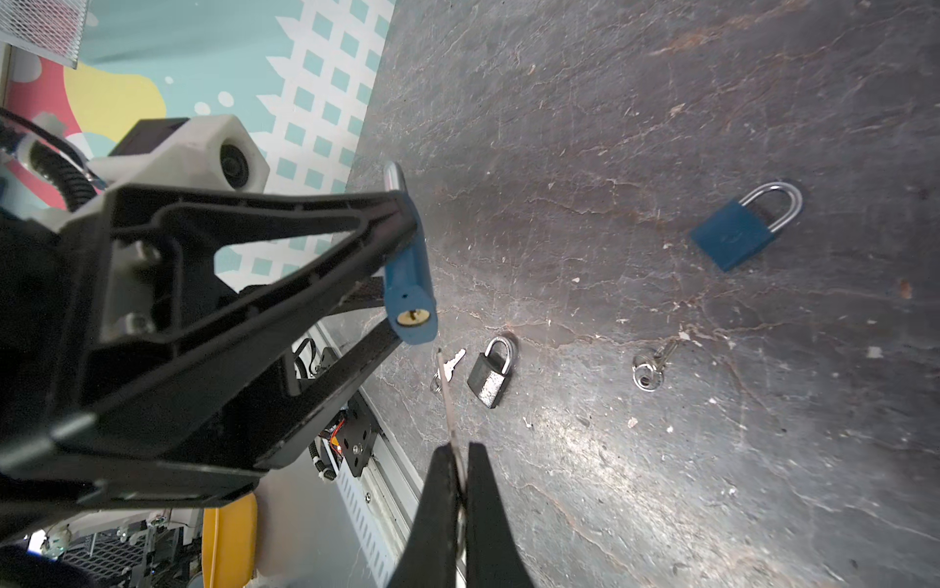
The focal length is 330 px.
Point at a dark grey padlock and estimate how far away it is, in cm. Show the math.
Pixel: (487, 380)
Edge pixels: (475, 362), (509, 378)
Apparent size = √((509 − 475)² + (378 − 362)²) = 38 px
True size ≈ 3.1 cm
Depth = focal length × true size ÷ apparent size = 330 × 3.1 ÷ 38 = 26.9 cm
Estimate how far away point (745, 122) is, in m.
0.172
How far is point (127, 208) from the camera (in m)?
0.087
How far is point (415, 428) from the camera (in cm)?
33.7
